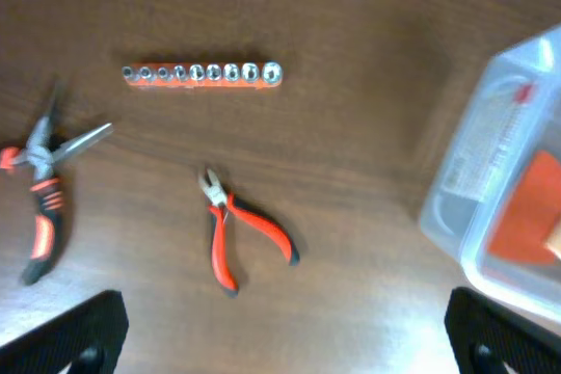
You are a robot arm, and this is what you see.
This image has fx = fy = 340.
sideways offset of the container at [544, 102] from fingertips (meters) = right 0.14
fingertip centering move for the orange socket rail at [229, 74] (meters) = left 0.05 / up 0.04
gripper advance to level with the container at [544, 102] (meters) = 0.12
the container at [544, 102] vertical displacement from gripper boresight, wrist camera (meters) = up 0.03
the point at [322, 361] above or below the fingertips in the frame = below
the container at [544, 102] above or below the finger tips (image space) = above
